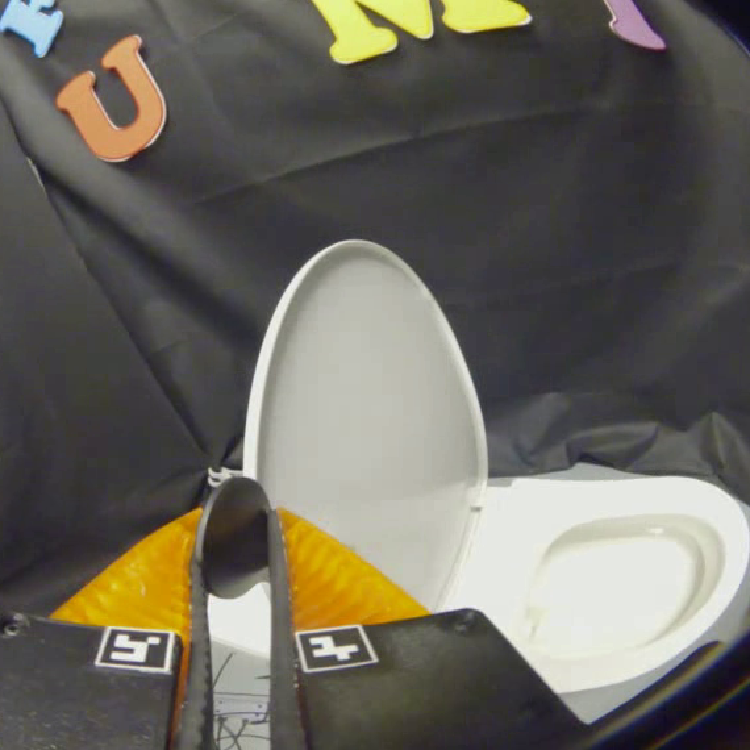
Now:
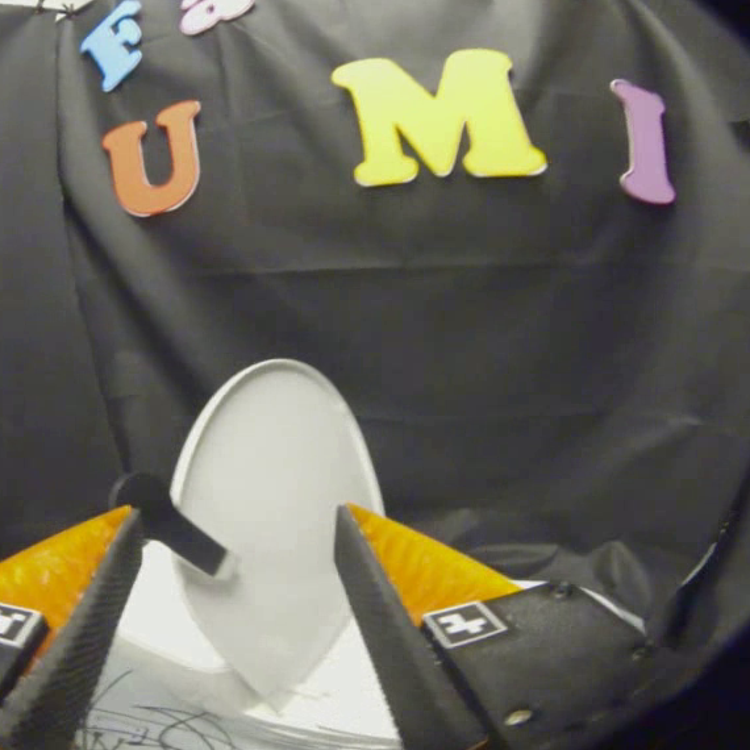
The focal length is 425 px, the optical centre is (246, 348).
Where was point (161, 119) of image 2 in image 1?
[106, 62]
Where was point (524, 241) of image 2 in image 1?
[535, 92]
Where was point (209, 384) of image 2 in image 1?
[251, 313]
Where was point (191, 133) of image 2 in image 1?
[142, 65]
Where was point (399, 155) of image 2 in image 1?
[371, 27]
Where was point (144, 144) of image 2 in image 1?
[98, 91]
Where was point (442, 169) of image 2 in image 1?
[423, 31]
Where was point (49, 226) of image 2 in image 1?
[31, 200]
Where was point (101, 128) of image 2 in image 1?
[50, 90]
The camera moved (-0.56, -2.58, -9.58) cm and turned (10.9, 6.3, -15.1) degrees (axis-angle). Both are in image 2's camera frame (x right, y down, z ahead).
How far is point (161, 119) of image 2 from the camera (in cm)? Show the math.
In image 1: (106, 62)
Lens distortion: too large to triangulate
Depth by eye: about 104.4 cm
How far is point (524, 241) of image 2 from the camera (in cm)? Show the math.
In image 1: (535, 92)
Lens distortion: too large to triangulate
Depth by eye: about 70.8 cm
